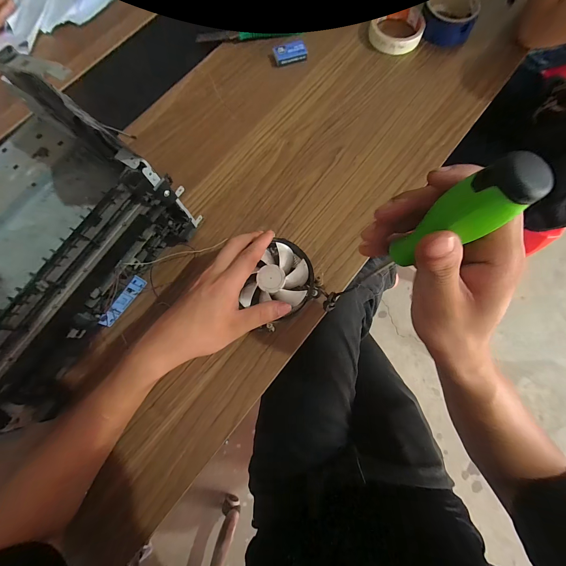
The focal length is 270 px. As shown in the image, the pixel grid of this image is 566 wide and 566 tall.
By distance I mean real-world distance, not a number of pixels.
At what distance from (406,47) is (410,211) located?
455 mm

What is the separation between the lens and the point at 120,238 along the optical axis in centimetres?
27.0

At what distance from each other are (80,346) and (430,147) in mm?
551

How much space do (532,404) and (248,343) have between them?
3.929ft

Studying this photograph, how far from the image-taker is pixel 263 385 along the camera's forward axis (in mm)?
330

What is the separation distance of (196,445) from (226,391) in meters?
0.07

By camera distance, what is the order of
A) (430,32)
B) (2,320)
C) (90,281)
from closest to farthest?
(2,320) < (90,281) < (430,32)

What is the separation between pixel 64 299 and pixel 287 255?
0.22m

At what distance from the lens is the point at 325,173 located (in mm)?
400

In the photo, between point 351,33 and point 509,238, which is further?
point 351,33

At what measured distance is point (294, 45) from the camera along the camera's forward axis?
0.44 metres

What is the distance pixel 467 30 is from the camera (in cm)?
43.1

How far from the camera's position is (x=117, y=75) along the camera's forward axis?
73.9 cm

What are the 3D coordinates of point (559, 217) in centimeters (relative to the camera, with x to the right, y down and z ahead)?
(60.4, -14.3, 58.5)

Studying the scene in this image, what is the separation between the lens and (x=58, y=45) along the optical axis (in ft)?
1.57

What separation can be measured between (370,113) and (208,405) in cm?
48.3

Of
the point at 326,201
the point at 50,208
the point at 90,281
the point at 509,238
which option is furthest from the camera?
the point at 326,201

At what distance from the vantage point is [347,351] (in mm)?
418

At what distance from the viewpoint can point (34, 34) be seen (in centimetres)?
46.7

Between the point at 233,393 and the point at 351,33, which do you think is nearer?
the point at 233,393

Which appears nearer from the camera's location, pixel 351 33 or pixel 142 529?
pixel 142 529

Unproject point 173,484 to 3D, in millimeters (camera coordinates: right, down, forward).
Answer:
(-122, 226, 300)

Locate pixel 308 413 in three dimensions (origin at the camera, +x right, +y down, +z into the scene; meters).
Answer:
(0.039, 0.202, 0.413)
